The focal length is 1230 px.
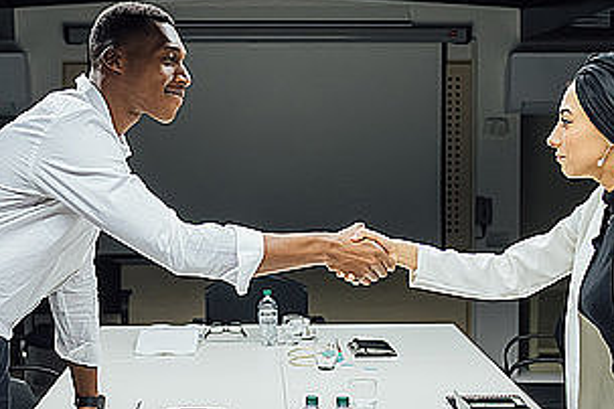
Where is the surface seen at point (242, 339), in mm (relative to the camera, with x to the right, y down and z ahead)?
(-288, 597, 5455)

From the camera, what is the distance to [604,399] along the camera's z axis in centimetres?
285

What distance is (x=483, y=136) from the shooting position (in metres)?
8.44

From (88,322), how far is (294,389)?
93 cm

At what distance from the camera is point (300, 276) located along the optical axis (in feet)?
28.9

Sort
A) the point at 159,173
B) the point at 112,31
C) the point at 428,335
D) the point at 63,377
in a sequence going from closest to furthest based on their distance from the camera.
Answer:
the point at 112,31 < the point at 63,377 < the point at 428,335 < the point at 159,173

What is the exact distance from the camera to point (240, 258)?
317cm

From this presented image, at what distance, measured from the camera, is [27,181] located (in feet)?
10.3

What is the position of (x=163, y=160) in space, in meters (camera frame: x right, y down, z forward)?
(-0.98, -0.30, 8.40)

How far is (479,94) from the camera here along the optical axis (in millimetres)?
8402

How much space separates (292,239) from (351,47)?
5241 millimetres

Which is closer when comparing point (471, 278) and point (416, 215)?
point (471, 278)

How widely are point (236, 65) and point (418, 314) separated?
2.17m

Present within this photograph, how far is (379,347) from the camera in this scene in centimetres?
519

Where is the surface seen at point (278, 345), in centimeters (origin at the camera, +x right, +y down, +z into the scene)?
(-12, 61, 533)

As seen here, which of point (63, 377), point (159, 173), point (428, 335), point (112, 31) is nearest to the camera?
point (112, 31)

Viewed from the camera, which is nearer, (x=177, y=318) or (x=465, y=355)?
(x=465, y=355)

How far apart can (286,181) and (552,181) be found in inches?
74.0

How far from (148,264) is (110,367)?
3795mm

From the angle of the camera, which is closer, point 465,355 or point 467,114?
point 465,355

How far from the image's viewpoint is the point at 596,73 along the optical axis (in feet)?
9.26

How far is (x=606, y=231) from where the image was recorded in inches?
113

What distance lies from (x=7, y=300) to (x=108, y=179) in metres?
0.45
